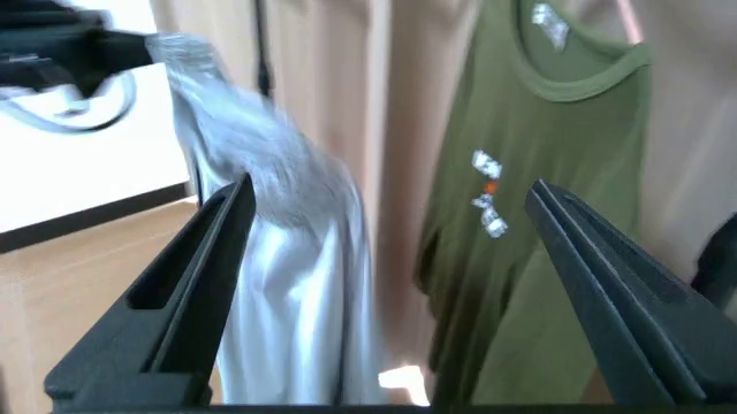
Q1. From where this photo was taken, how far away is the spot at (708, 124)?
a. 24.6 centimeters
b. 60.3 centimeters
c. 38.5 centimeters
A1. c. 38.5 centimeters

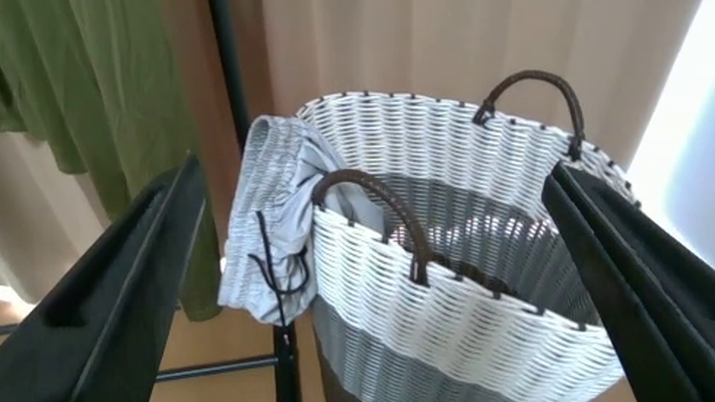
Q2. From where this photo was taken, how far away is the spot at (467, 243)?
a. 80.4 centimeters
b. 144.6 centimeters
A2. a. 80.4 centimeters

